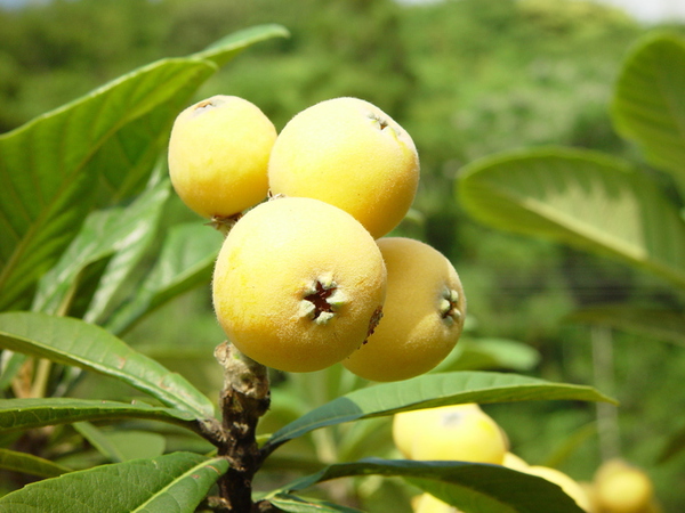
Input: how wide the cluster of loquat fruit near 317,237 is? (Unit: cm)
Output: Around 8.0 centimeters across.
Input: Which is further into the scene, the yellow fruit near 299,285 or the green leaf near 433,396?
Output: The green leaf is more distant.
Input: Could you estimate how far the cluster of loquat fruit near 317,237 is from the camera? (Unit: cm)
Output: Roughly 22.1 centimeters.
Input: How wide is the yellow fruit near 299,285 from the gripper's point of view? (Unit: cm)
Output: Probably around 3.6 centimeters.
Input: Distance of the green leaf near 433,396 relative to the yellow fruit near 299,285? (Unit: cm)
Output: Close to 7.4 centimeters.
